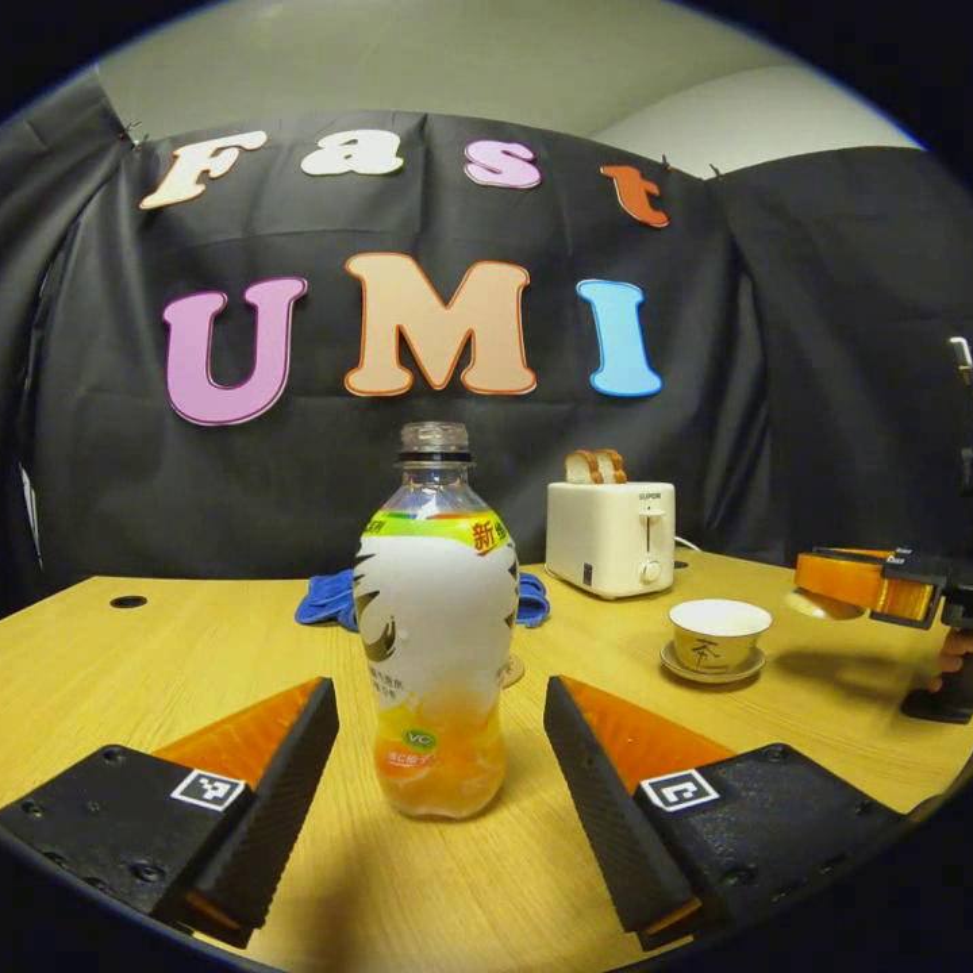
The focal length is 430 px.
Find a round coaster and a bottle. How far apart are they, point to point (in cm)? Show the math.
Round coaster: at (669, 660), depth ≈ 29.5 cm
Bottle: at (435, 562), depth ≈ 13.6 cm
Offset across the image ≈ 22.3 cm
Depth offset = 29.5 - 13.6 = 15.9 cm
Total distance = √(offset across the image² + depth offset²) = √(22.3² + 15.9²) = 27.4 cm
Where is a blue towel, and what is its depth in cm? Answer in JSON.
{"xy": [327, 603], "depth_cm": 50.3}
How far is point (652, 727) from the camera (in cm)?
9.8
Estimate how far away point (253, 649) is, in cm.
38.3
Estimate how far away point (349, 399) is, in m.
0.768
